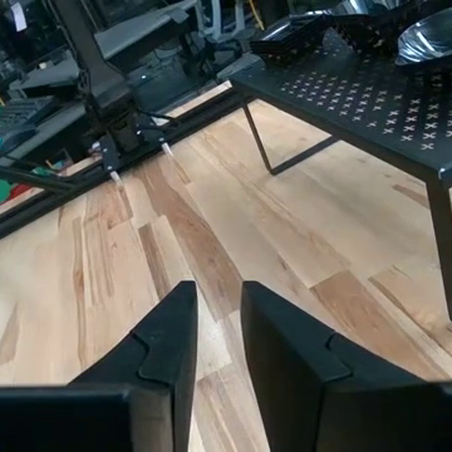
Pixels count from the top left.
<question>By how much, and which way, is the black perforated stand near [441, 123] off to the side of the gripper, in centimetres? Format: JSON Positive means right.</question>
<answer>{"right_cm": 13.6}</answer>
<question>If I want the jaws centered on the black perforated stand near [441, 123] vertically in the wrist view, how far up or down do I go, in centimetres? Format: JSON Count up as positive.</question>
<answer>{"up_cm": 2.9}</answer>
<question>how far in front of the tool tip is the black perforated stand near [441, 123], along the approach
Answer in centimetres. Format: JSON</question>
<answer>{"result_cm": 14.1}</answer>
